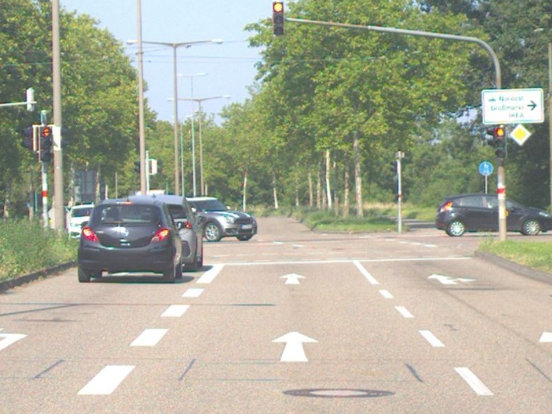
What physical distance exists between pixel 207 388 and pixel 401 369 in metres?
2.68

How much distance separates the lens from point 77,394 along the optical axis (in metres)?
17.8

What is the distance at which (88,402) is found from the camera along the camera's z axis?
57.1 ft

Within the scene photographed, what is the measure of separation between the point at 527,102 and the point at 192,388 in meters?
43.3

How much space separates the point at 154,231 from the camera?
4117 centimetres

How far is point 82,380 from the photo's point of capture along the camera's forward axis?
19364 mm

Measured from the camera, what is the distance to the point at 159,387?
61.1ft

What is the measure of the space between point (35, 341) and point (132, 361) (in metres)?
3.21

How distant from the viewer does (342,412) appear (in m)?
16.6

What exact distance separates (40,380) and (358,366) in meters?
3.10

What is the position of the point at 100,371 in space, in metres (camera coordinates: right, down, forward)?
(-1.49, 1.39, 20.25)

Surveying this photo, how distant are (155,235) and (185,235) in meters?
0.53

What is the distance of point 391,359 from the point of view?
72.2 feet

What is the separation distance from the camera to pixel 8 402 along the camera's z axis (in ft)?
56.5

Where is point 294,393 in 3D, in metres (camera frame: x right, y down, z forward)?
(0.14, 1.42, 18.32)

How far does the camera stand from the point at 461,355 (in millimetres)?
22660

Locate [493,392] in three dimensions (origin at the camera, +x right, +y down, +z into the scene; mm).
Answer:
(1665, 1408, 18320)
